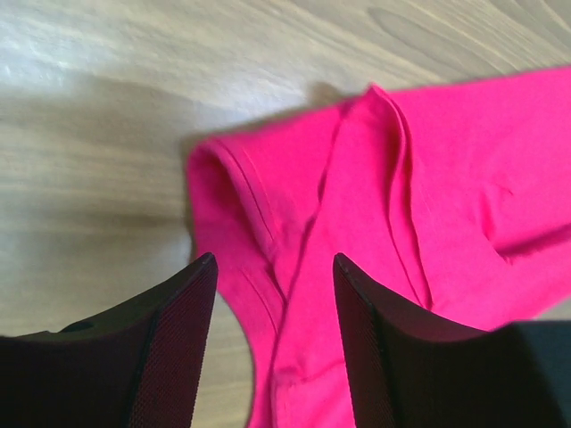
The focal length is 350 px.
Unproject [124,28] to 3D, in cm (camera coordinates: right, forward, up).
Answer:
(-6.6, 13.9, 7.6)

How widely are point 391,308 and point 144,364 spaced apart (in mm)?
60

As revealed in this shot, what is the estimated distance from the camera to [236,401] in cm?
21.9

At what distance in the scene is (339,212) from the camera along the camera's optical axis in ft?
0.692

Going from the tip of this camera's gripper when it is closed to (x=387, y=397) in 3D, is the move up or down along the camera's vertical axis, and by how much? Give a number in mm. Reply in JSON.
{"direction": "down", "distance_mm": 18}

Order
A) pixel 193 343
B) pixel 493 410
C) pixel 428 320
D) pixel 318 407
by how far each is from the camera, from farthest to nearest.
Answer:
pixel 318 407
pixel 193 343
pixel 428 320
pixel 493 410

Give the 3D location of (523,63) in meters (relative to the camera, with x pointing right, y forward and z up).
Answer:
(0.175, 0.257, 0.115)

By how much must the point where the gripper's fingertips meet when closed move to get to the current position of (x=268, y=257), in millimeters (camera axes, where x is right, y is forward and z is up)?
(-4, 42, -3)

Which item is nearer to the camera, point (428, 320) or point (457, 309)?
point (428, 320)

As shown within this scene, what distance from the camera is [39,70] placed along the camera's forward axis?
0.131m

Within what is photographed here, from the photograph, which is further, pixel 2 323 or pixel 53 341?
pixel 2 323

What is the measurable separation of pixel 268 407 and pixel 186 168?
0.168 metres

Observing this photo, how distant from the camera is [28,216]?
0.142 metres

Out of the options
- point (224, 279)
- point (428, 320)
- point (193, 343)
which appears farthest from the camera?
point (224, 279)

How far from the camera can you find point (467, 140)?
0.240m

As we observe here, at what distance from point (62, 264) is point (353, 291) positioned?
128 millimetres

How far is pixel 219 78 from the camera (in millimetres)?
161

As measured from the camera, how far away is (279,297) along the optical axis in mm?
209

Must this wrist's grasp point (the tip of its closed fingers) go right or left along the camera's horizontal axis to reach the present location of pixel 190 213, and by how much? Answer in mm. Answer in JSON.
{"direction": "left", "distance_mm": 42}

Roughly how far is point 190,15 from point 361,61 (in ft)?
0.309

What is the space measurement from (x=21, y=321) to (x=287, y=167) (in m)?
0.140

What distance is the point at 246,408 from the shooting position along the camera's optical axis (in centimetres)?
22.5

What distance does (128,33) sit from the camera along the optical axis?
0.140 m

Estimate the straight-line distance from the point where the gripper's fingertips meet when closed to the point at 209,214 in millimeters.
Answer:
48

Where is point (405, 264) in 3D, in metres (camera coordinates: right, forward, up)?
(0.083, 0.245, -0.032)
